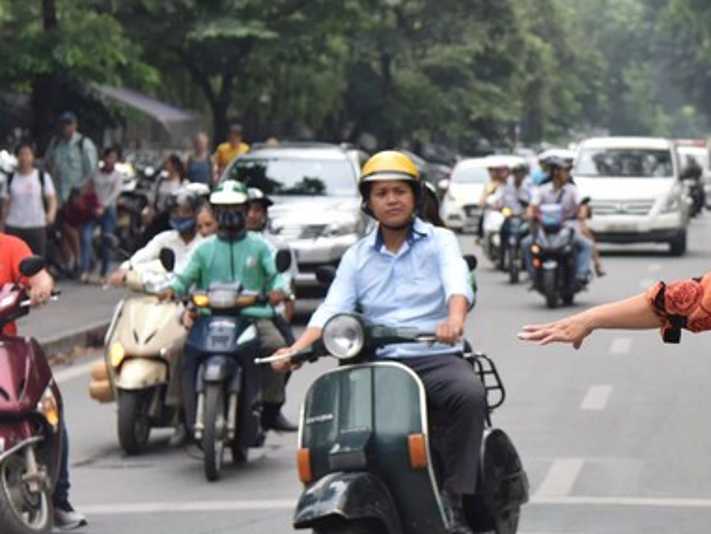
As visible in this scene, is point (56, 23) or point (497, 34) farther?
point (497, 34)

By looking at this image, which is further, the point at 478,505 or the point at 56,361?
the point at 56,361

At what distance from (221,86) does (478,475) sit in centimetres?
3610

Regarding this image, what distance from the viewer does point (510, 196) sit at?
28.7 metres

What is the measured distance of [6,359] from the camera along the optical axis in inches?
394

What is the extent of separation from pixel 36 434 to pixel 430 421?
99.8 inches

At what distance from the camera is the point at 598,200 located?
115ft

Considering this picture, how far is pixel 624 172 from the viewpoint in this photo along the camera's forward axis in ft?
118

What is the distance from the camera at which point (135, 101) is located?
40.5m

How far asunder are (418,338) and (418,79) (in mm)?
53050

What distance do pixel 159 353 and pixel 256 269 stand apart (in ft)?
2.97

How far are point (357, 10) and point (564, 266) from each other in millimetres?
20292

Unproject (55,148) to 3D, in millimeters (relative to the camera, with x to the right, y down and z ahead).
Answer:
(-3453, -1364, 26964)

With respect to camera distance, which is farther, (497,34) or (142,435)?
(497,34)

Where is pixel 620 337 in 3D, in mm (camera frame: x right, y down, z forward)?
(2379, 629, 20866)

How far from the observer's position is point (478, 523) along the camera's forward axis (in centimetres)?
825

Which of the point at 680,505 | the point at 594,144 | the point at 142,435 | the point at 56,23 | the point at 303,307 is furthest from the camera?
the point at 594,144

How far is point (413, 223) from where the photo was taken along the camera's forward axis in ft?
27.7

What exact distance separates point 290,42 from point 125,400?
29.9 metres

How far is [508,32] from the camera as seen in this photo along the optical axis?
211 ft

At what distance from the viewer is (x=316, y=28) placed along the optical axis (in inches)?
1694

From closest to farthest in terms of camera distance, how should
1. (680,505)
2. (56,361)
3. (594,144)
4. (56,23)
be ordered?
(680,505)
(56,361)
(56,23)
(594,144)

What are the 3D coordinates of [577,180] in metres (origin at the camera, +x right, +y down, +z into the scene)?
(3.40, -1.33, 35.56)
